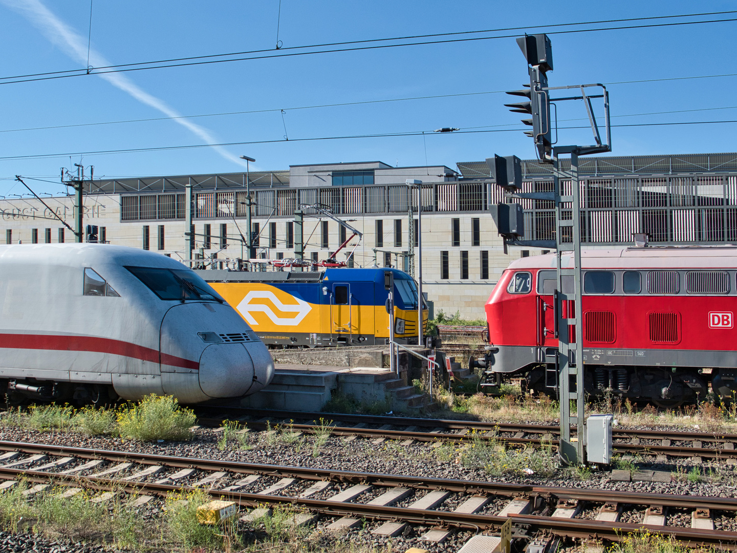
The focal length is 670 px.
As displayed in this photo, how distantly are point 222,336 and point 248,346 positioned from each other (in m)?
0.58

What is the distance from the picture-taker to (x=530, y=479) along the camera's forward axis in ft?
28.3

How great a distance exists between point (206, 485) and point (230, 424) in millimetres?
3623

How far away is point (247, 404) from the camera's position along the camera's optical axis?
13905 mm

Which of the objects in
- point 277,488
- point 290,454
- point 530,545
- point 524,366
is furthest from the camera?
point 524,366

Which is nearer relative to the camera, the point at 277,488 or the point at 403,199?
the point at 277,488

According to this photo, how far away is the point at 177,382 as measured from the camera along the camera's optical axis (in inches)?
442

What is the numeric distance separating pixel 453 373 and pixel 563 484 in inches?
380

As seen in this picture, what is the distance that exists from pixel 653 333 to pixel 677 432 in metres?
3.02

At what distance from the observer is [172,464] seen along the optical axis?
29.4 ft

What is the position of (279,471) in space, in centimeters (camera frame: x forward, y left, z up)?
(852, 114, -249)

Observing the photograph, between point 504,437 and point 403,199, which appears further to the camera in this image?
point 403,199

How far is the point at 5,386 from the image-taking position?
12.7 meters

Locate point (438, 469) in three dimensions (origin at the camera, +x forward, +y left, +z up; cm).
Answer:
(901, -94, -260)

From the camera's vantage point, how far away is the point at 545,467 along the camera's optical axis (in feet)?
29.0

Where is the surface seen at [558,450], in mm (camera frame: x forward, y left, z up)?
(9831, -2768, -2547)

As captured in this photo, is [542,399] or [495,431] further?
[542,399]

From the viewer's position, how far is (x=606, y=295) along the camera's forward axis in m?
14.3

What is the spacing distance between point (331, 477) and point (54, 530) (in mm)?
3202

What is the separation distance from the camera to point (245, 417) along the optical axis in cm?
1257

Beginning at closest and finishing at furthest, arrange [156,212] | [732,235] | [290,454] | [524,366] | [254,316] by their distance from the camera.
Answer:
[290,454] → [524,366] → [254,316] → [732,235] → [156,212]

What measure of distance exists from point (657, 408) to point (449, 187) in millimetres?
35130

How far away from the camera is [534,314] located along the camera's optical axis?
14.7m
